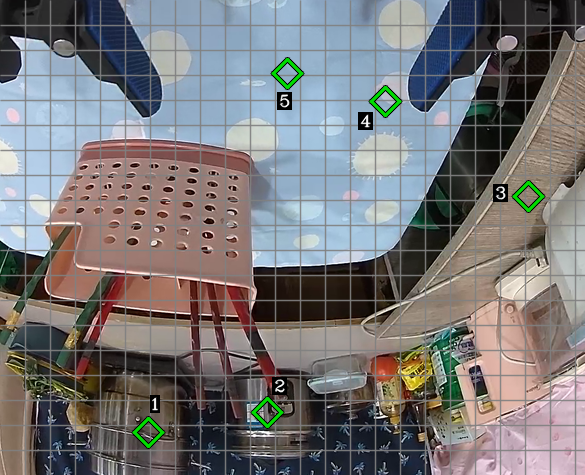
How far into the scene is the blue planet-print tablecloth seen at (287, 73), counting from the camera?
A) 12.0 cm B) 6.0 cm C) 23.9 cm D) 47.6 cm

C

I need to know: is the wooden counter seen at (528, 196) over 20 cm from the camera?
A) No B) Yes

B

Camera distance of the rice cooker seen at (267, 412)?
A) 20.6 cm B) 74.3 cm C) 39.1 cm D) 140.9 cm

B

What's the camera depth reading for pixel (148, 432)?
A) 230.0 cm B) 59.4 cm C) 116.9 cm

B

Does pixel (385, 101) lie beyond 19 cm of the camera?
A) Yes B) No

A

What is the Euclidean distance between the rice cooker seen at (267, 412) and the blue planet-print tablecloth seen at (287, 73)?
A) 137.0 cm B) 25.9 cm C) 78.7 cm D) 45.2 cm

C

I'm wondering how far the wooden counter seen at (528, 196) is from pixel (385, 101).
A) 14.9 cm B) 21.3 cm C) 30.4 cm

B

